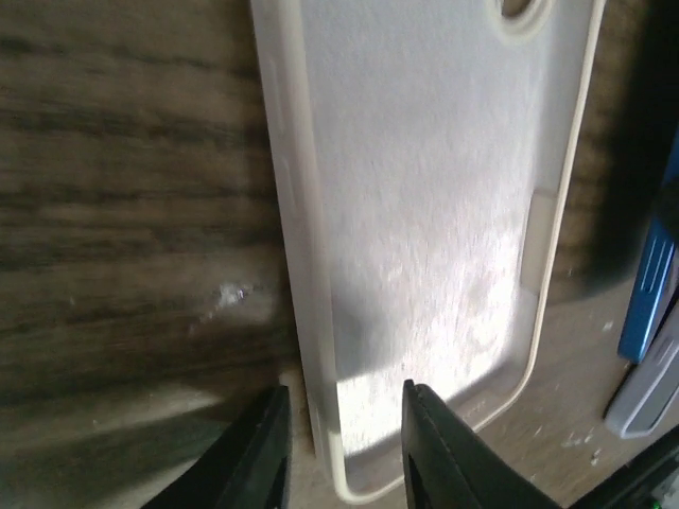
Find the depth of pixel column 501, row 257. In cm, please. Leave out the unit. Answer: 12.1
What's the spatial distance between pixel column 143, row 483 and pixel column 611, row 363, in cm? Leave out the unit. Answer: 22.9
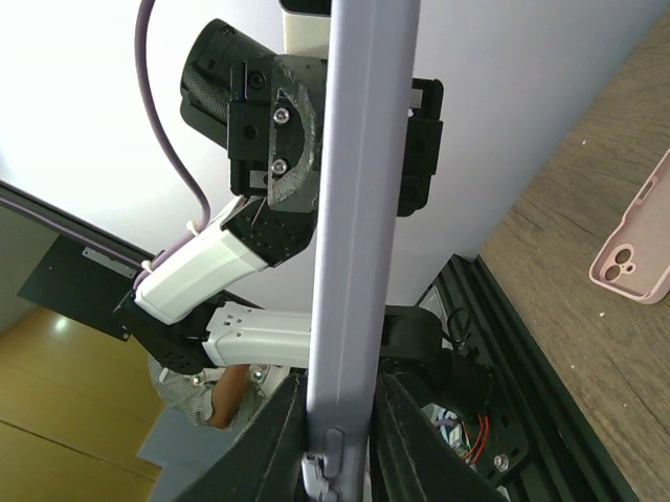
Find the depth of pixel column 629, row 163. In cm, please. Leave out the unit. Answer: 43.1
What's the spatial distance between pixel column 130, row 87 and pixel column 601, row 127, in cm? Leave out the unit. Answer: 67.1
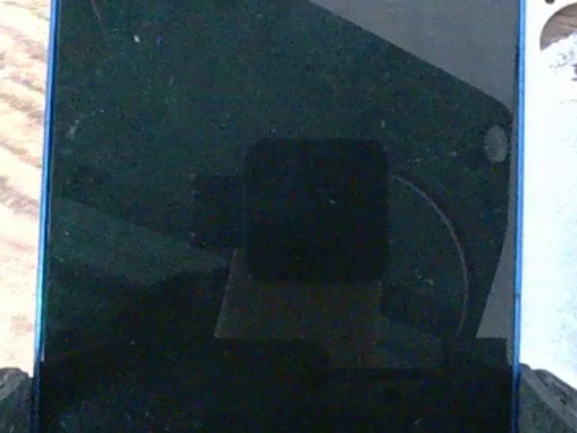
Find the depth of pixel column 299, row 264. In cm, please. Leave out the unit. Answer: 9.1
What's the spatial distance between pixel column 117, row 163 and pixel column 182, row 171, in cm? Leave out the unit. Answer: 1.0
